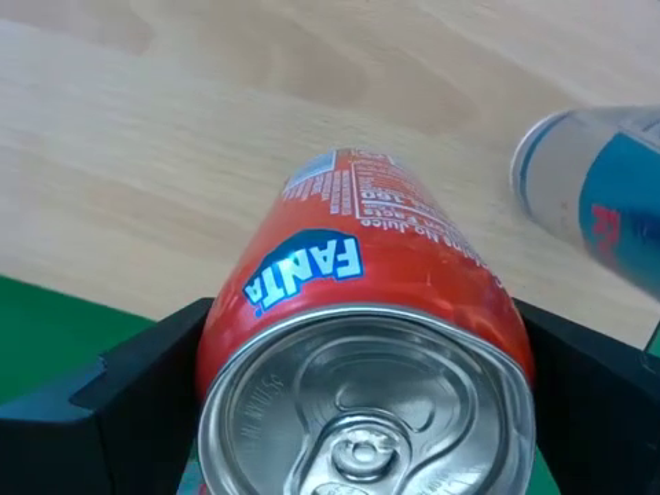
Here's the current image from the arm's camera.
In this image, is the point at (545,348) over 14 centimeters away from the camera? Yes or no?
no
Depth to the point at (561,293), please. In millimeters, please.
Looks like 210 millimeters.
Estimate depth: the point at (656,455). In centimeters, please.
Estimated at 6.3 centimeters.
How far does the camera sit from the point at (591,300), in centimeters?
Roughly 21.0 centimeters.
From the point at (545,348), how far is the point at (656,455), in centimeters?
It's about 2.7 centimeters.
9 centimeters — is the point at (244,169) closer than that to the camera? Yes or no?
no
